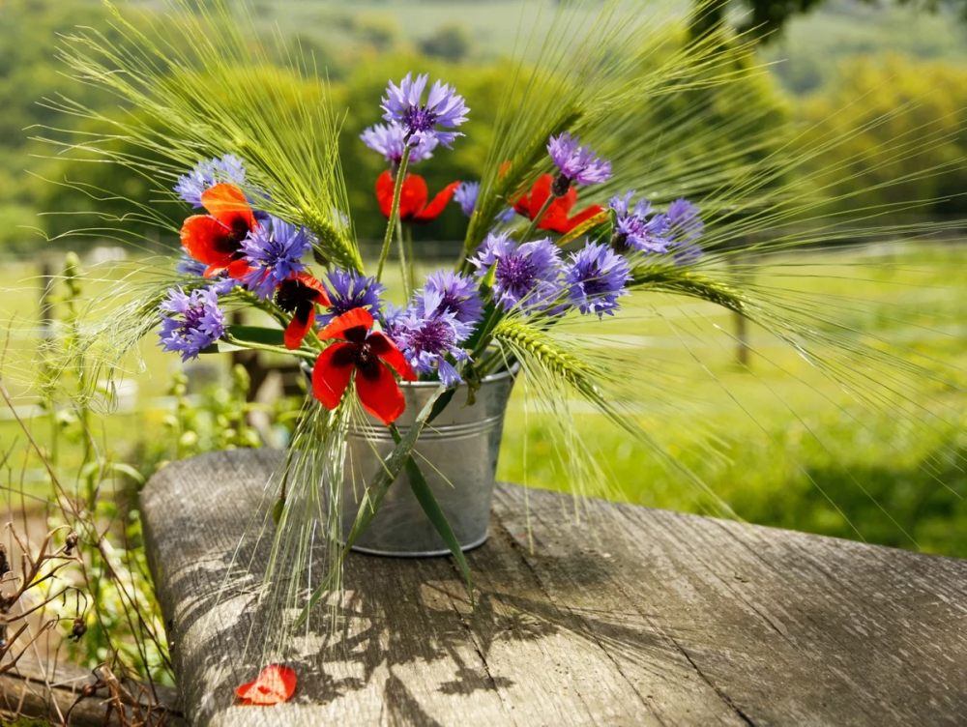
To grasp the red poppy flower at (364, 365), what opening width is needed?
Roughly 6.0 centimetres
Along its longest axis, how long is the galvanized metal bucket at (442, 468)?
Roughly 13.8 centimetres
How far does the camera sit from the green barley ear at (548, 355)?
Roughly 68.1 centimetres
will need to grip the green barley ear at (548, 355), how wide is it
Roughly 1.4 centimetres
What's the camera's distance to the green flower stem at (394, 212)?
Roughly 75.1 centimetres
